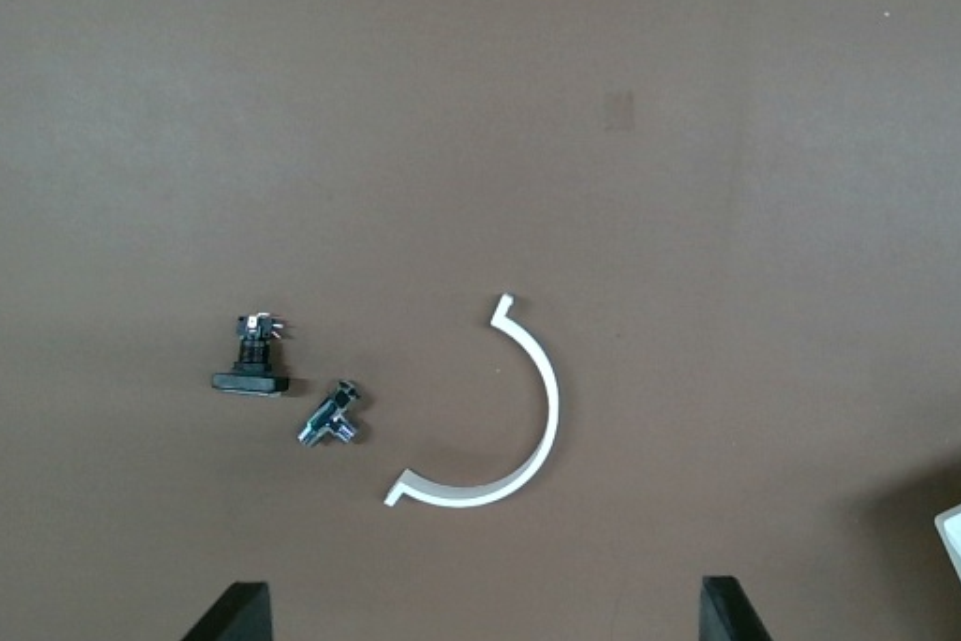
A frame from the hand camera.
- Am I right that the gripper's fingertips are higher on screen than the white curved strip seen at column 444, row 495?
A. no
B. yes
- A.
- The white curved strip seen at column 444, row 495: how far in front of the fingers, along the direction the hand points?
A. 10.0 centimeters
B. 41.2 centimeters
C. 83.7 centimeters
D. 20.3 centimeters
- B.
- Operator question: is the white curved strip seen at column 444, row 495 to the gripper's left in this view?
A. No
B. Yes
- B.
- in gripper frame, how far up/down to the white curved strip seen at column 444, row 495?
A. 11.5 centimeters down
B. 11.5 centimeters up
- A.
